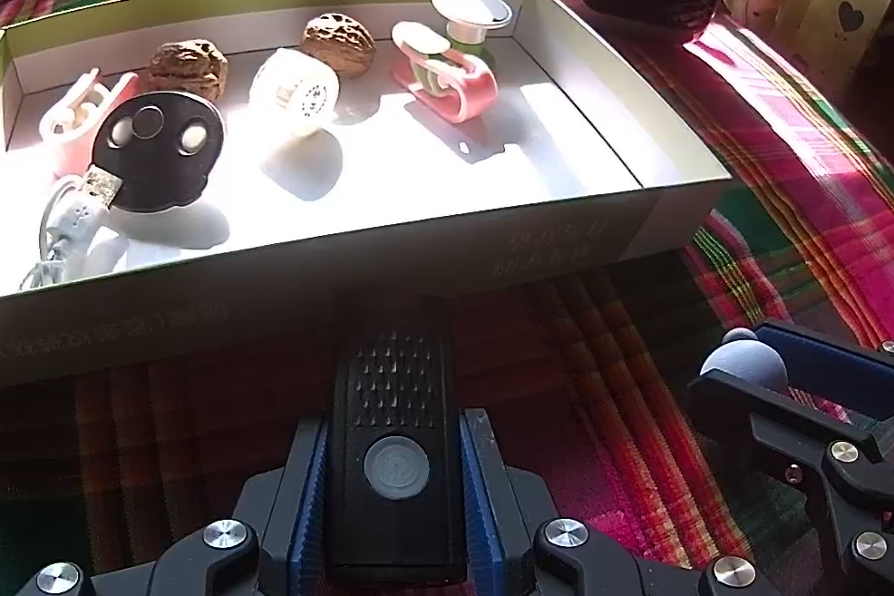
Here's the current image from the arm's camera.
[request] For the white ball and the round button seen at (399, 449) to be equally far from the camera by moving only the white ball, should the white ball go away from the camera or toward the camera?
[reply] Toward the camera.
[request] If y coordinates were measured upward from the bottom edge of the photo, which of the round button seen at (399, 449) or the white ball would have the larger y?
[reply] The white ball.
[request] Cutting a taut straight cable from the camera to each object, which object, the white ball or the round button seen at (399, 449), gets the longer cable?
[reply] The white ball.
